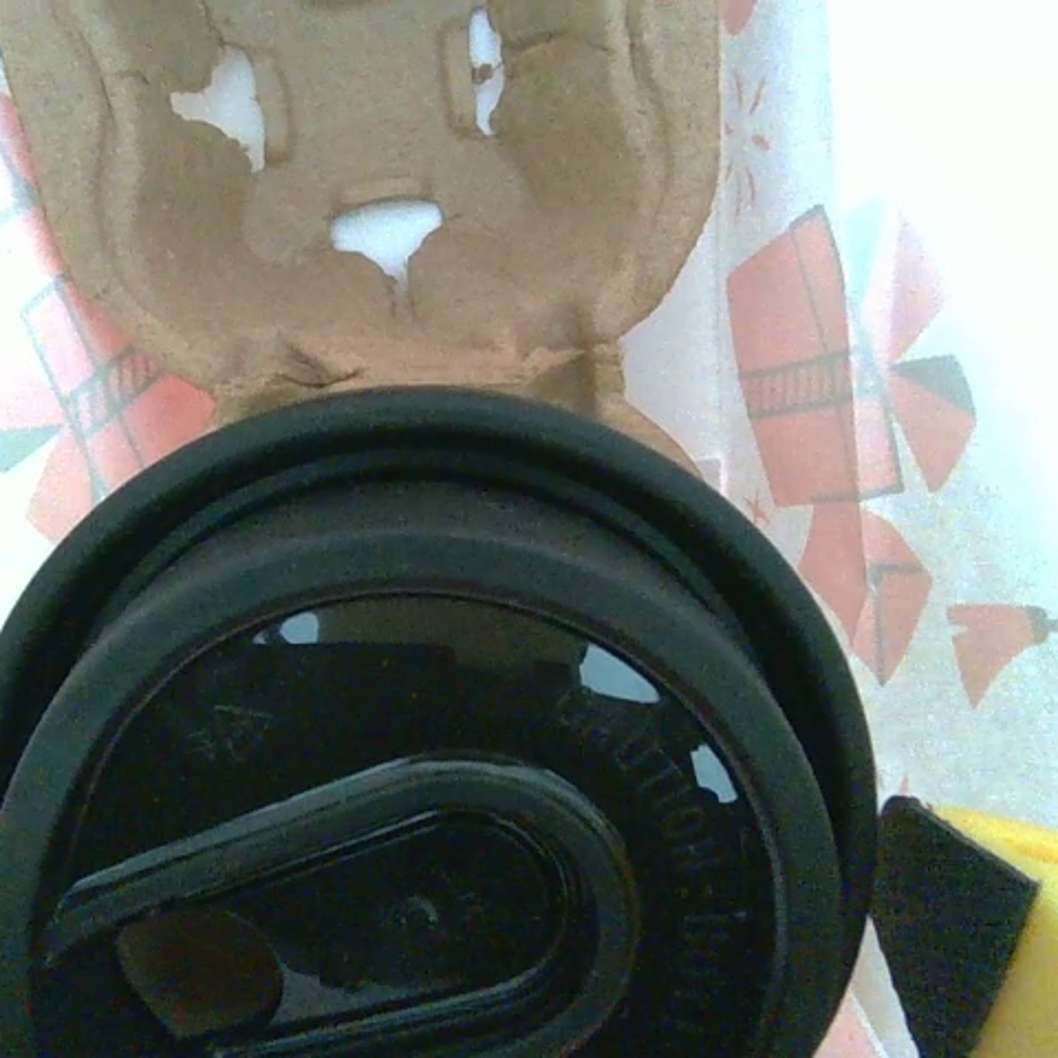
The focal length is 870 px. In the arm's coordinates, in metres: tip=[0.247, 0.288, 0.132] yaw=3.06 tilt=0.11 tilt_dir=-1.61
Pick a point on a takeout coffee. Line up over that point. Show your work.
Takeout coffee: at (400, 748)
Going straight down, the gripper lands at: (446, 858)
Gap right in the picture ≈ -0.004 m
Gap up in the picture ≈ 0.021 m
Picture right, in the arm's axes = (cos(yaw), sin(yaw)) = (cos(3.06), sin(3.06)) = (-0.997, 0.082)
Picture up, in the arm's axes = (-sin(yaw), cos(yaw)) = (-0.082, -0.997)
Move = gap right × picture right + gap up × picture up = -0.004 × (-0.997, 0.082) + 0.021 × (-0.082, -0.997) = (0.002, -0.021) m
New position = tip + move = (0.247, 0.288) + (0.002, -0.021) = (0.249, 0.267) m
Length of the move = √(0.002² + (-0.021)²) = 0.021 m
Lined up before the move (within 0.02 m)? 0.021 ≥ 0.02, so no
